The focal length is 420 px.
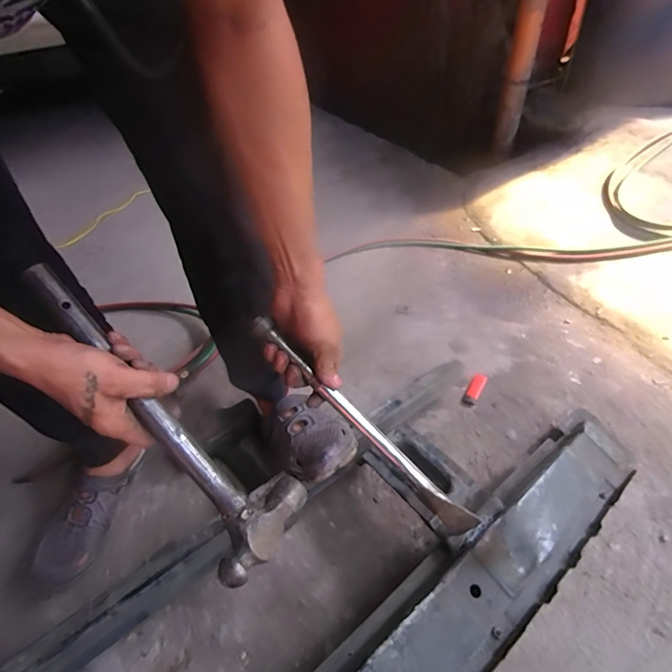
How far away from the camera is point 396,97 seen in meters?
2.100

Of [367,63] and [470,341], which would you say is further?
[367,63]

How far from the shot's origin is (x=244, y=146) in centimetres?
38.0

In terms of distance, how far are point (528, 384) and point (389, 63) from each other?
186.1cm

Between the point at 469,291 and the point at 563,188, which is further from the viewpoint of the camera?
the point at 563,188

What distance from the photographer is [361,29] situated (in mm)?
2021

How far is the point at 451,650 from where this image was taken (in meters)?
0.444

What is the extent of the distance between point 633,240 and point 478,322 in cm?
47.4

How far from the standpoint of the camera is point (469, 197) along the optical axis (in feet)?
4.396

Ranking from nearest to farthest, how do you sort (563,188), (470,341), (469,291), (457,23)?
(470,341) → (469,291) → (563,188) → (457,23)

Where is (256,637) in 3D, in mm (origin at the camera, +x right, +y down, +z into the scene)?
(-104, 396, 550)

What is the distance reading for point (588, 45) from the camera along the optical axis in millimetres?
1466

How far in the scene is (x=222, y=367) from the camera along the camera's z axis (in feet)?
3.072

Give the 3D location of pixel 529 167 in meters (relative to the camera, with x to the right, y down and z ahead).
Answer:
(0.646, -0.565, 1.398)

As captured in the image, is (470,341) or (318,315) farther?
(470,341)

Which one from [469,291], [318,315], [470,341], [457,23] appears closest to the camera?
[318,315]

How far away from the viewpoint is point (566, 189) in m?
1.244

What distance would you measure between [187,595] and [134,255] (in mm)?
1159

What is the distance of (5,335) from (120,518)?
1.523 ft

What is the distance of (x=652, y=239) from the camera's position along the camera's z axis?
1027mm

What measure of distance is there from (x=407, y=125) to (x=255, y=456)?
1.974 meters

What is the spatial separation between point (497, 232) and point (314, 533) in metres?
0.955

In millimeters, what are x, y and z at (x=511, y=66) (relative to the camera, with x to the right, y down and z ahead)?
(599, -918, 1426)
